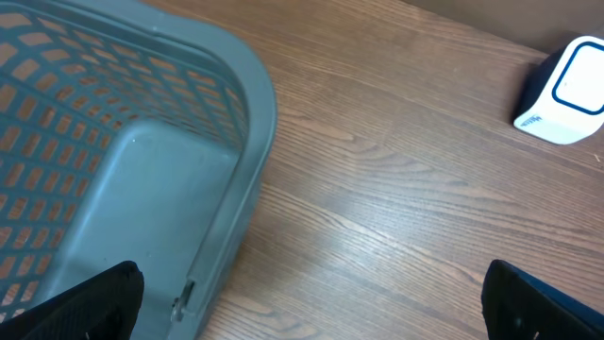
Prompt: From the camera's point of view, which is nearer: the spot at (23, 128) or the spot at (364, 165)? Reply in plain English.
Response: Checking the spot at (23, 128) against the spot at (364, 165), the one with less depth is the spot at (23, 128).

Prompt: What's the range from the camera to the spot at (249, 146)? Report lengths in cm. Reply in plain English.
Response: The spot at (249, 146) appears at a camera distance of 19.0cm.

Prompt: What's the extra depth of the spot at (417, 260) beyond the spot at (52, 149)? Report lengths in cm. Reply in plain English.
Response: The additional distance from the camera to the spot at (417, 260), beyond the spot at (52, 149), is 8.9cm.

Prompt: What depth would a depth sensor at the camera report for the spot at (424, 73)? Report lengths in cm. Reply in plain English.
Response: The spot at (424, 73) sits 49.5cm from the camera.

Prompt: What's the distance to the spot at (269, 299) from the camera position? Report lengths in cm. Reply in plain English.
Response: Seen from the camera, the spot at (269, 299) lies at a depth of 43.8cm.

